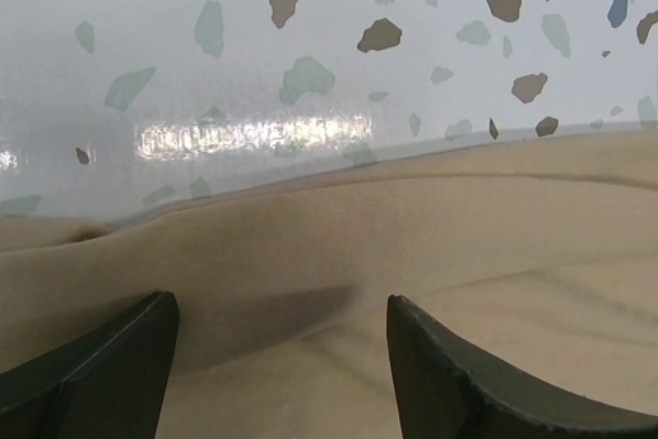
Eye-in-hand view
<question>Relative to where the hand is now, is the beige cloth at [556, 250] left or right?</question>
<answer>Right</answer>
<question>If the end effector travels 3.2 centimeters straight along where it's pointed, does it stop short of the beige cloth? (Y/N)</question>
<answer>Y</answer>
